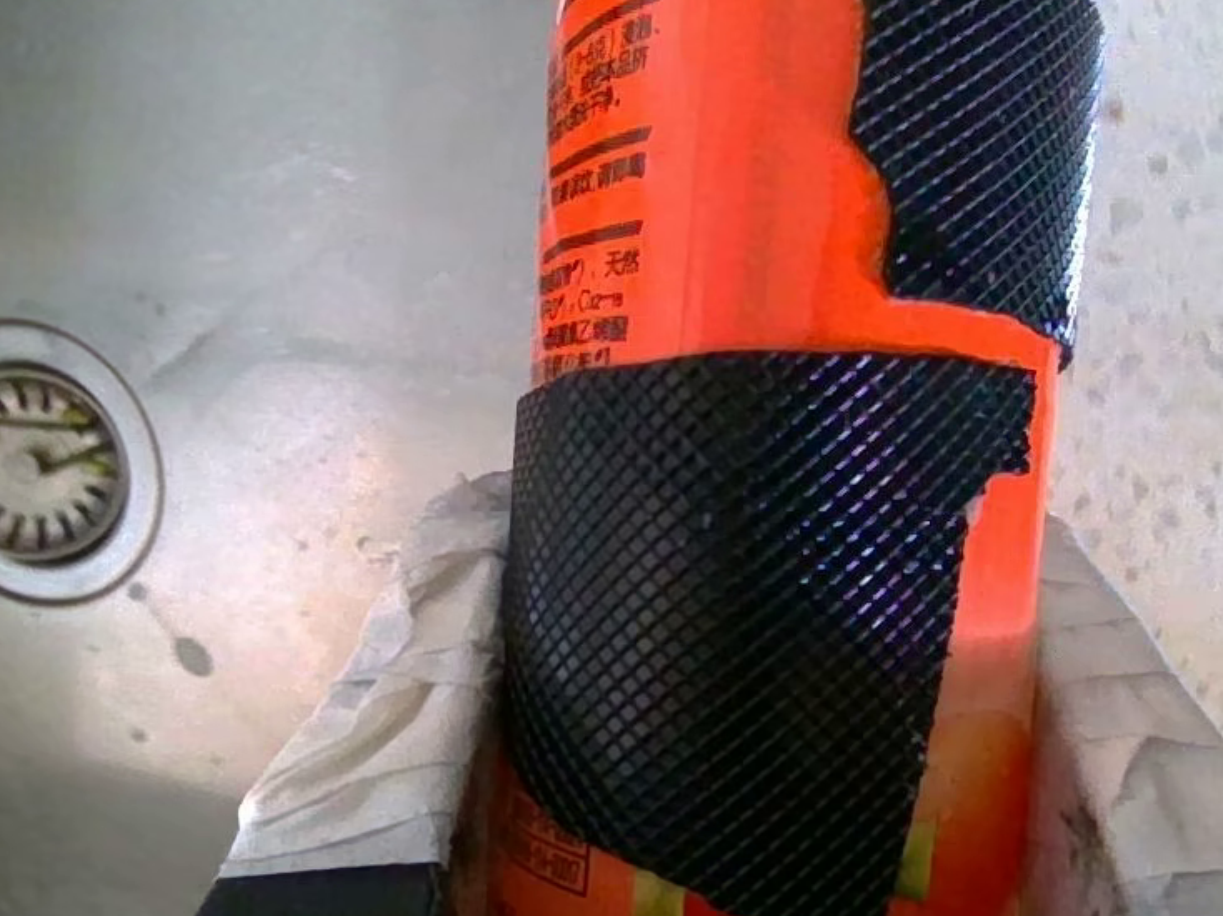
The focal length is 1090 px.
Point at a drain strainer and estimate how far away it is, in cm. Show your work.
Pixel: (32, 470)
Edge pixels: (31, 323), (31, 598)
Size in the image = 598 - 323 = 275 px
True size ~ 11.2 cm
Distance from the camera = focal length * true size / size in the image = 1090 * 11.2 / 275 = 44.4 cm
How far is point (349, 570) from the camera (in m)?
0.434
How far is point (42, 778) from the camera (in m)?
0.471
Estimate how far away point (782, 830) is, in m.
0.098
